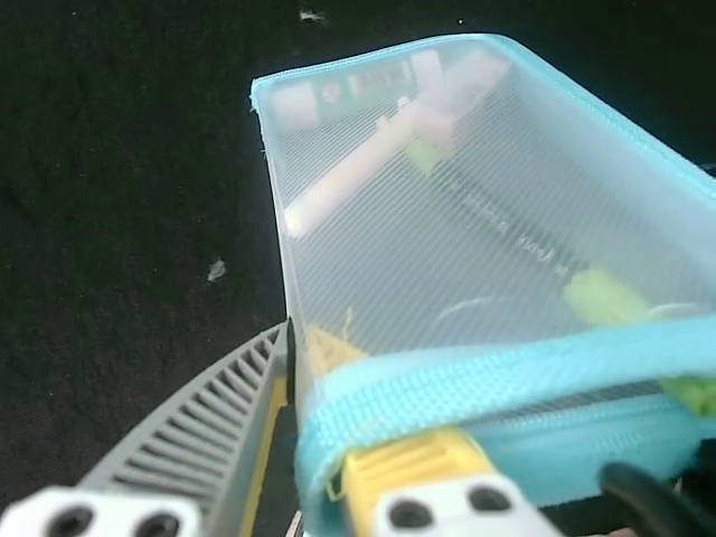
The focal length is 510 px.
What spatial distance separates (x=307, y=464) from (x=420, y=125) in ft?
0.601

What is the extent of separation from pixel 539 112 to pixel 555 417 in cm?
15.0

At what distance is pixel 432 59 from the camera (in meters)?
0.242

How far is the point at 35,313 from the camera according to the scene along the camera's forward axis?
281 mm

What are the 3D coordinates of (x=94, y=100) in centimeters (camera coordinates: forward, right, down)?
(26.7, -13.1, -8.4)

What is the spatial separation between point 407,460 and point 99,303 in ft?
0.795

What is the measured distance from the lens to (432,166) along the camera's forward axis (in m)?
0.222

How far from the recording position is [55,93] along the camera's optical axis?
0.876 feet

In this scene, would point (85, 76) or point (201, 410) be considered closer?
point (201, 410)

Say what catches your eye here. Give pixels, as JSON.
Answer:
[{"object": "pouch", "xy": [448, 256]}]

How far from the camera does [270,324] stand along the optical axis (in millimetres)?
277

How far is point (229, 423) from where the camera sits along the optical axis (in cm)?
9.4

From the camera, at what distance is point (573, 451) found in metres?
0.105

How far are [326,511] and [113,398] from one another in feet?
0.761

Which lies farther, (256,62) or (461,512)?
(256,62)

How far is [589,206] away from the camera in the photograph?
185 mm

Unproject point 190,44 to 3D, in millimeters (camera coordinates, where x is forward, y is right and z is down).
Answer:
(261, -79, -111)

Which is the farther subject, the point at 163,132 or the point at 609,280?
the point at 163,132
